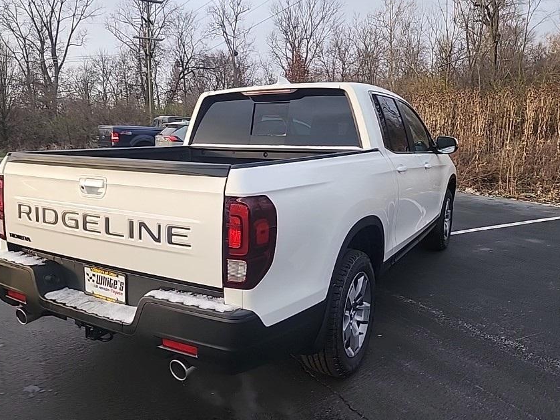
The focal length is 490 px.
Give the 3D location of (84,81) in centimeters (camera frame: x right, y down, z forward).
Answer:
(-1541, -1009, 3784)

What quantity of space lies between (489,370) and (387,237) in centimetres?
109

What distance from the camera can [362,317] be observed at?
328cm

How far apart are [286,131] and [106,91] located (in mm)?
41338

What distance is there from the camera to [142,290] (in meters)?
2.53

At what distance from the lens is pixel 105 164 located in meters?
2.53

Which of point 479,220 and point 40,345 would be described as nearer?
point 40,345

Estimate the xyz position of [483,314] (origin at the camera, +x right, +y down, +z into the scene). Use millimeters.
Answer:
(1714, 883, 4252)

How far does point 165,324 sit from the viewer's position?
231cm

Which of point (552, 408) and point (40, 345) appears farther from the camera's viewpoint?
point (40, 345)

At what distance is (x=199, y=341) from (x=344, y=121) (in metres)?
2.23

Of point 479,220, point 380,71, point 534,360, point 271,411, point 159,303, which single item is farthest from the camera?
point 380,71

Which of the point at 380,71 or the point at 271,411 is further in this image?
the point at 380,71

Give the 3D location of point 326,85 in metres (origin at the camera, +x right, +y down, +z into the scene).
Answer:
(0.36, -0.98, 3.88)

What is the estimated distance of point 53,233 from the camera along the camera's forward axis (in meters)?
2.81

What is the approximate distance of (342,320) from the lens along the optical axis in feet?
9.67

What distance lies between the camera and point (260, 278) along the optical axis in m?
2.29

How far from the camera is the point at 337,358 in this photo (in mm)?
2936

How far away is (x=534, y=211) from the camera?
30.5ft

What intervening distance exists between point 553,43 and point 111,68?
36.6 metres

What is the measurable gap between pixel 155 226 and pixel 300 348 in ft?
3.31

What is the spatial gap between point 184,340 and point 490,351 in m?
2.36

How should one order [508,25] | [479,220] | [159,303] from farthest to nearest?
[508,25] > [479,220] > [159,303]
